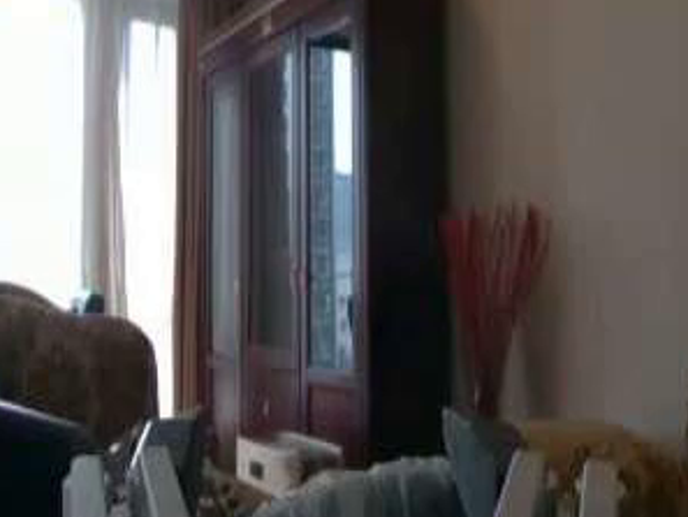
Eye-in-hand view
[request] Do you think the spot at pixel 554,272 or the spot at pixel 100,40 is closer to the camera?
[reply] the spot at pixel 554,272
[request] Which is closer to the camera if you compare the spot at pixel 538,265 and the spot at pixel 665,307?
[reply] the spot at pixel 665,307
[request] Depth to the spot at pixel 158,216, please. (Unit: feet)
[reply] approx. 13.7 ft
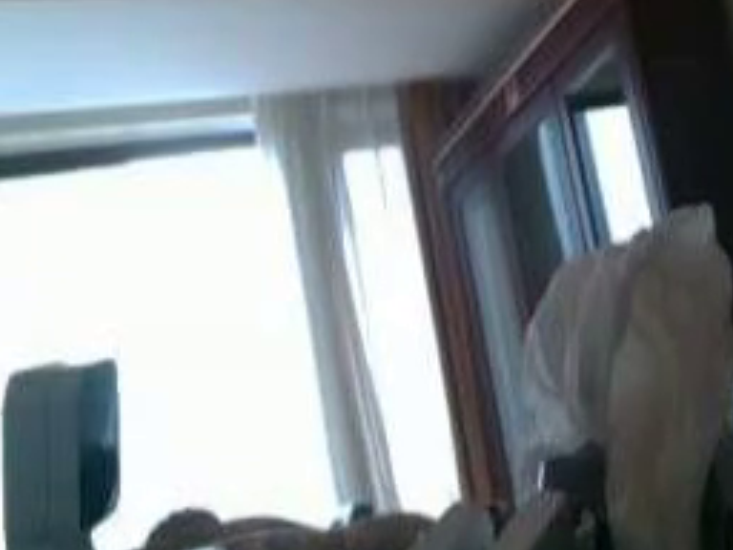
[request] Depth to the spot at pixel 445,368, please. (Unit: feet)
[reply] approx. 13.6 ft
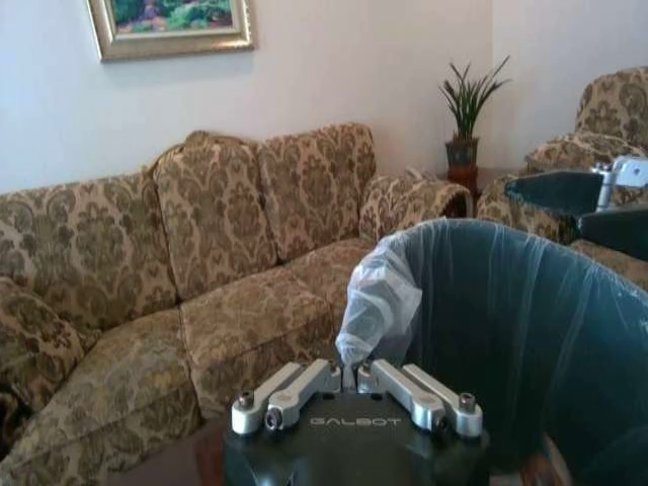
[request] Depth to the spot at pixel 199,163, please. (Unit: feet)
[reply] approx. 5.6 ft
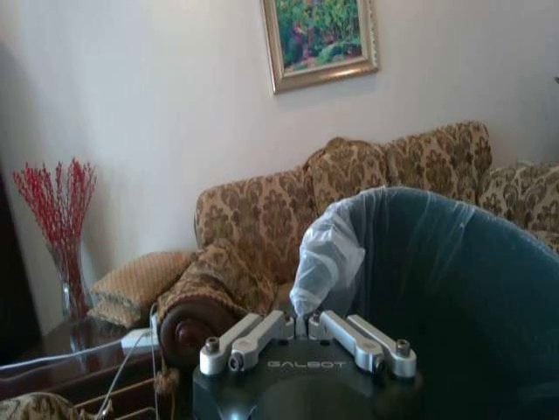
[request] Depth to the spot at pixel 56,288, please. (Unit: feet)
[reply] approx. 6.2 ft
